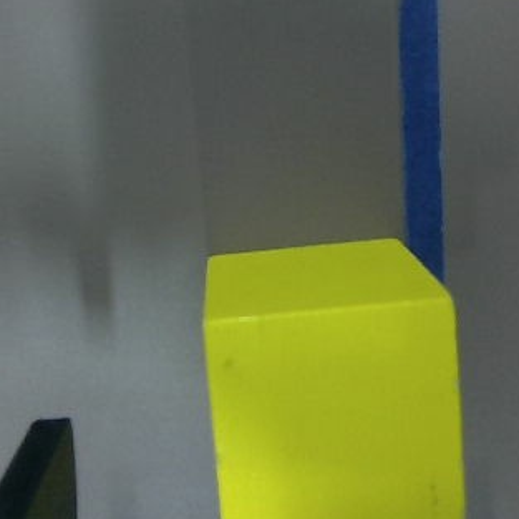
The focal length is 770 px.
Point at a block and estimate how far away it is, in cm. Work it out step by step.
Location: (329, 337)
Edges: (210, 409), (456, 385)
Span in pixels = sqrt((456 - 210)^2 + (409 - 385)^2) = 247 px
Real span ≈ 4.9 cm
Depth = focal length * real span / span in pixels = 770 * 4.9 / 247 = 15.3 cm
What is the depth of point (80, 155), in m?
0.19
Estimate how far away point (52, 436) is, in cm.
13.7
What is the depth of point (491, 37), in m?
0.19
